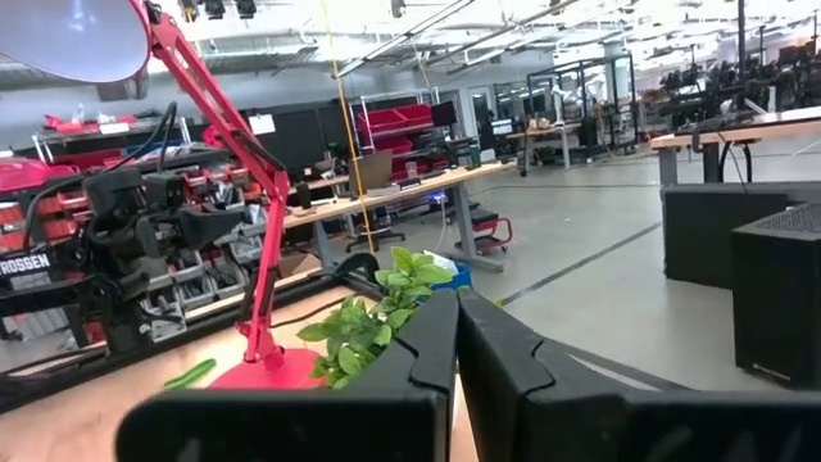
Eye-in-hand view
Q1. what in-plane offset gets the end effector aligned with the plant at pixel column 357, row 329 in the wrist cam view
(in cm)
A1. Left: 5.1cm, down: 11.3cm.

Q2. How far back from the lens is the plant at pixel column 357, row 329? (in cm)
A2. About 29.7cm.

